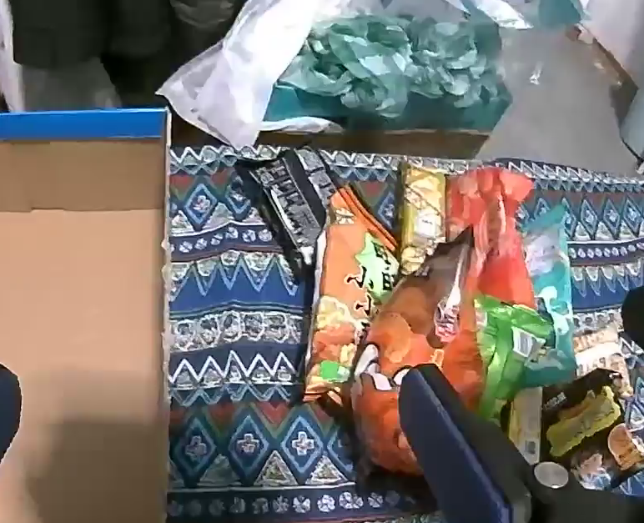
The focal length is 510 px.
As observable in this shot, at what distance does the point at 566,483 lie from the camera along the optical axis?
7.6 centimetres

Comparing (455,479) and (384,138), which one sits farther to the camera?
(384,138)

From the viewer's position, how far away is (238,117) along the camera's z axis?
21.70 inches

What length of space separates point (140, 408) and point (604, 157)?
4.576 feet

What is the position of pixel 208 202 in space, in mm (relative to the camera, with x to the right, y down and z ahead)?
(-96, -50, 426)

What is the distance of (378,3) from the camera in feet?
2.152

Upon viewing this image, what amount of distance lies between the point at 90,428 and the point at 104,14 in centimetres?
49.0

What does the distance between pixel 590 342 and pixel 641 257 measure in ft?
0.658

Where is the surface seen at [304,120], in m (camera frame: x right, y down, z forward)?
(-0.018, -0.160, 0.570)

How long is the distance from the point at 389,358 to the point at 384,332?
0.019 meters

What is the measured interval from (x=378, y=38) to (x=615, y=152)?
43.38 inches

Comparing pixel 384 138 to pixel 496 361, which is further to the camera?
pixel 384 138

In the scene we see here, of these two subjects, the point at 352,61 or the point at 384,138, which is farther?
the point at 384,138

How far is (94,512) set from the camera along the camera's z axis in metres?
0.277

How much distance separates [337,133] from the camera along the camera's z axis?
602 millimetres

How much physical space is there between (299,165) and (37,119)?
0.209 metres

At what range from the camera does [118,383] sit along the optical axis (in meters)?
0.331

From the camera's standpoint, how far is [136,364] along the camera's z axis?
1.122ft

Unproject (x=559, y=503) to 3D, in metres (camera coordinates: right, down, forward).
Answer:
(0.041, 0.040, 0.072)

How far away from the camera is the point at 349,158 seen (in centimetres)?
47.6

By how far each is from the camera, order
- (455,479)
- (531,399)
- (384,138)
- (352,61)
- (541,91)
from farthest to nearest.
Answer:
(541,91)
(384,138)
(352,61)
(531,399)
(455,479)

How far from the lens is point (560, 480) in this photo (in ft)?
0.253

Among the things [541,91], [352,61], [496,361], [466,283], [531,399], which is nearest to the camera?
[466,283]
